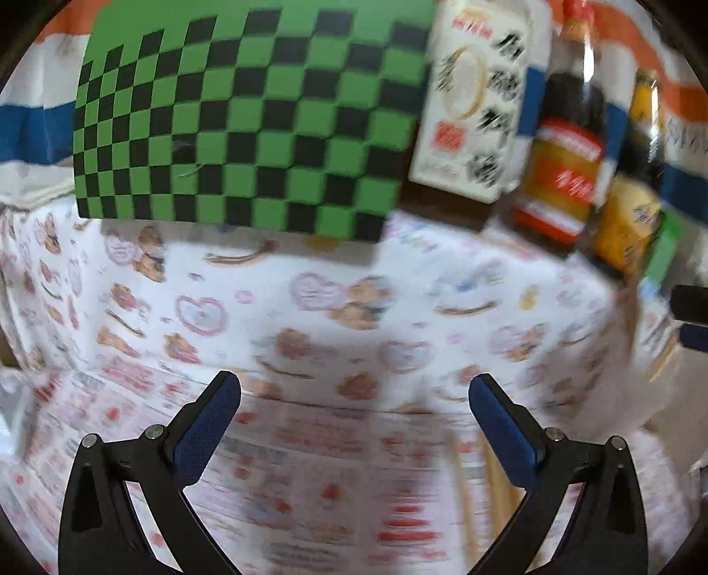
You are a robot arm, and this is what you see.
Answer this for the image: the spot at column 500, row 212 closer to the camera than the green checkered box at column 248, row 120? no
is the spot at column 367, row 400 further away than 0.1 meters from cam yes
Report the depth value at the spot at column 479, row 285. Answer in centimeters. 14.6 centimeters
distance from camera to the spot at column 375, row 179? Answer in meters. 0.095 meters
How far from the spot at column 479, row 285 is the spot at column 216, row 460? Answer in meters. 0.202 meters
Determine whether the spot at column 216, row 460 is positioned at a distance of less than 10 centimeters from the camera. no
